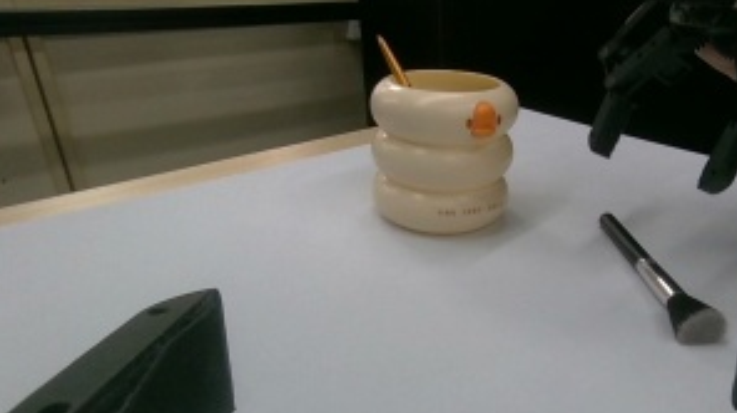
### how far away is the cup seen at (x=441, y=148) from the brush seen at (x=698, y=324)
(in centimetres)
18.5 centimetres

